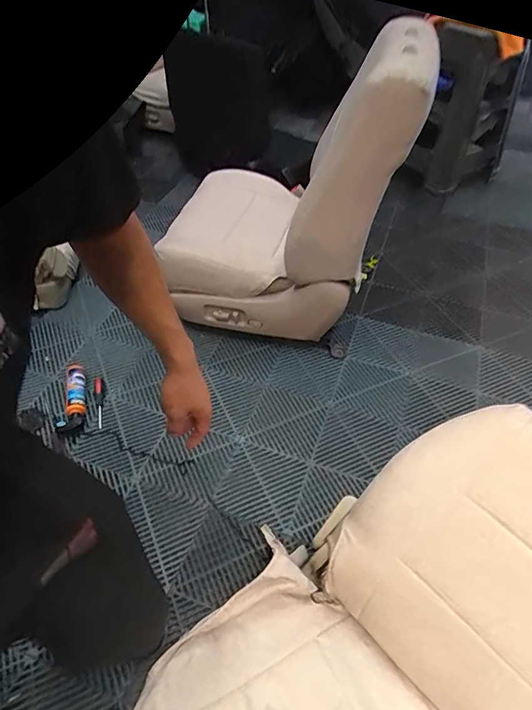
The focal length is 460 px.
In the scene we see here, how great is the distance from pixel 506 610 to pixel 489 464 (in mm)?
219

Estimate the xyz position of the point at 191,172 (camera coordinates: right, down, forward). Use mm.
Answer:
(-345, -841, 2104)

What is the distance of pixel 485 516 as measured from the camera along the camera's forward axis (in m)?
0.74

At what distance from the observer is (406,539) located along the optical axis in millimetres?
770

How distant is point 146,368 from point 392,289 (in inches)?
34.97

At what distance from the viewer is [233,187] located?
1503 millimetres

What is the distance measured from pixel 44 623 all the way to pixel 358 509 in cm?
51.3

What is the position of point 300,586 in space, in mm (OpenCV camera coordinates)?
(62, 414, 814)

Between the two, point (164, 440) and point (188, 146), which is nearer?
point (164, 440)

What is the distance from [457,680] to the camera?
27.48 inches

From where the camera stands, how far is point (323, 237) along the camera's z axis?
1.16 metres

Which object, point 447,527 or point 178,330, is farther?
point 447,527

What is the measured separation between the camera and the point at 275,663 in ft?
2.44

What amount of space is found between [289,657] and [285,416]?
0.61 m

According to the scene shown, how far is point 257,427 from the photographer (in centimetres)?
124.4

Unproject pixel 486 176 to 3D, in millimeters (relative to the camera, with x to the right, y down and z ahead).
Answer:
(1052, -852, 2175)

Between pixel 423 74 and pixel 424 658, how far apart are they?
1.08 meters

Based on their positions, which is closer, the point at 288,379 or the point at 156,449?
the point at 156,449

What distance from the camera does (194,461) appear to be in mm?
1157

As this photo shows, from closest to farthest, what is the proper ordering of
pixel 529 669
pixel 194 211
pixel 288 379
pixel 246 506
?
pixel 529 669 < pixel 246 506 < pixel 288 379 < pixel 194 211

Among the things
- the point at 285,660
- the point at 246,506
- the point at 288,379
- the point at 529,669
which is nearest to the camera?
the point at 529,669

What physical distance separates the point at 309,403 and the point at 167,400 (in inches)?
28.83

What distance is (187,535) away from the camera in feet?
3.45
